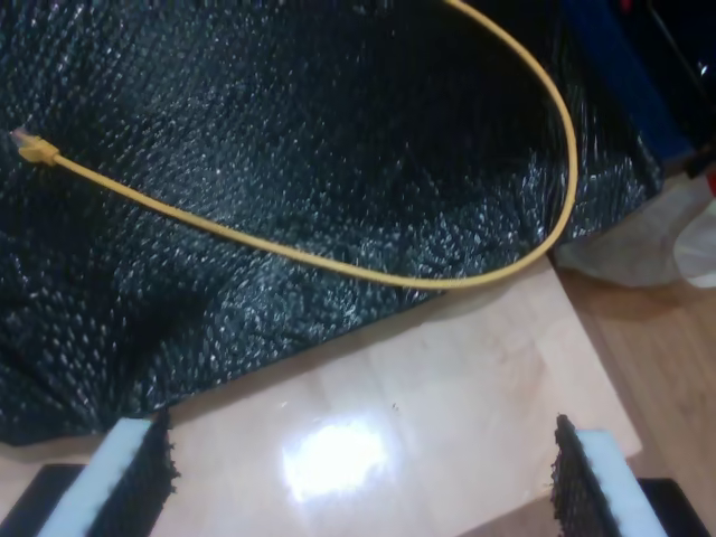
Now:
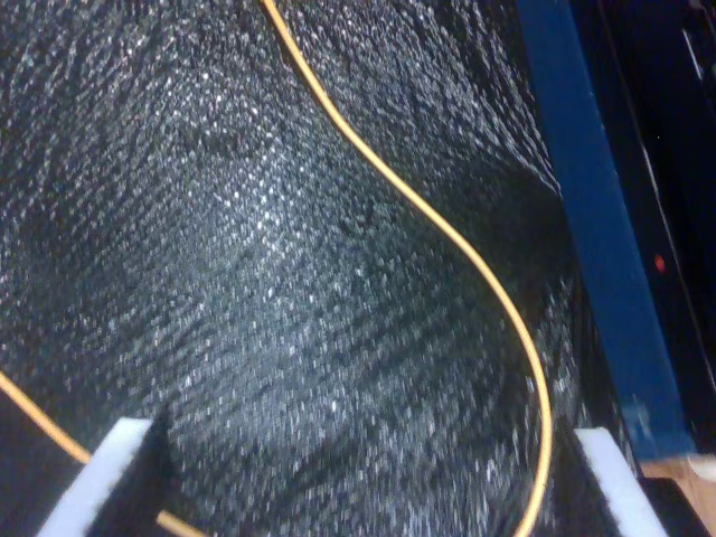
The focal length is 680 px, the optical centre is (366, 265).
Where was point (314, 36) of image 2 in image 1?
out of view
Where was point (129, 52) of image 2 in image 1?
out of view
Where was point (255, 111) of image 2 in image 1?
out of view
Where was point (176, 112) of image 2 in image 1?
out of view
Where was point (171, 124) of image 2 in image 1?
out of view
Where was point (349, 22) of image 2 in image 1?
out of view
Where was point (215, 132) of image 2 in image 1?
out of view
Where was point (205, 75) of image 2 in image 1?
out of view
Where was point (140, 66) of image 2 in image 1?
out of view
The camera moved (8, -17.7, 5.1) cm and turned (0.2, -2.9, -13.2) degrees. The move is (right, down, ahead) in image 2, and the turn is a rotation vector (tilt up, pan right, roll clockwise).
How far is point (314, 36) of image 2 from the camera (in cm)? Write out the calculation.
Same point in image 1: out of view, so can't triangulate
Estimated depth ~ 54.6 cm
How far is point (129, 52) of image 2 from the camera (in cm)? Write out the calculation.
Same point in image 1: out of view, so can't triangulate
Estimated depth ~ 51.7 cm
